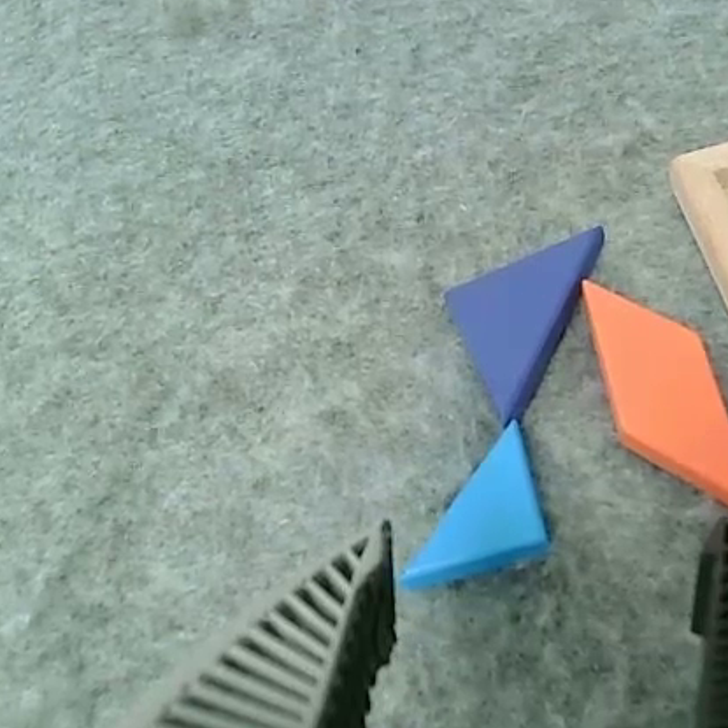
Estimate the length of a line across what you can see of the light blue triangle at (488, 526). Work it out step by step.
Physical size ≈ 2.3 cm
Edge pixels: (454, 500), (533, 559)
Apparent size = √((533 − 454)² + (559 − 500)²) = 99 px
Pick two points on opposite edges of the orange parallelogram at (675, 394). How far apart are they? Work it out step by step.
Physical size ≈ 2.7 cm
Edge pixels: (612, 418), (716, 380)
Apparent size = √((716 − 612)² + (418 − 380)²) = 111 px
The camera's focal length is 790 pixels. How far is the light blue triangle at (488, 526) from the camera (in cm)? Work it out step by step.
Depth = focal length × physical size / apparent size = 790 × 2.3 / 99 = 18.4 cm
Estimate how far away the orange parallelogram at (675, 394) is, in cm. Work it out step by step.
Depth = focal length × physical size / apparent size = 790 × 2.7 / 111 = 19.2 cm
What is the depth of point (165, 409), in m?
0.224
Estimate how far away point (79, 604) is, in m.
0.198
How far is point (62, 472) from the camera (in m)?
0.218
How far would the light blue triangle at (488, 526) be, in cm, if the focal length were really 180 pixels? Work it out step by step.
Depth = focal length × physical size / apparent size = 180 × 2.3 / 99 = 4.2 cm
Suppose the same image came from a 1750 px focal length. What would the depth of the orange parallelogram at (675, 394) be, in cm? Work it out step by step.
Depth = focal length × physical size / apparent size = 1750 × 2.7 / 111 = 42.6 cm
